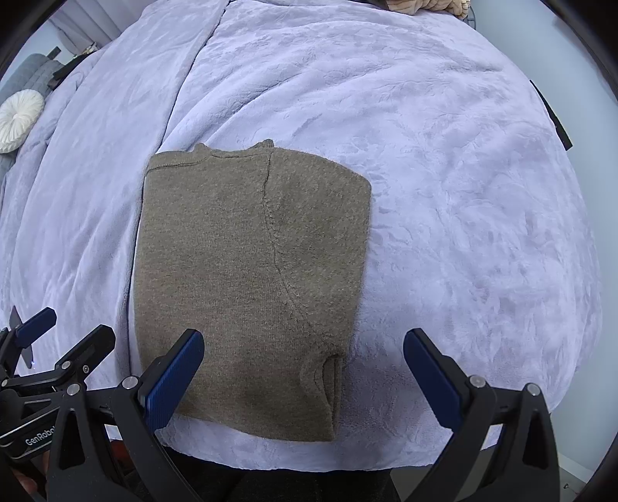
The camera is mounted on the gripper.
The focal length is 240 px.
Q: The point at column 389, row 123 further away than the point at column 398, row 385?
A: yes
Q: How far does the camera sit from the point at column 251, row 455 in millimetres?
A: Close to 183 millimeters.
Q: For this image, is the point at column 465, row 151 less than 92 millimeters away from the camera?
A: no
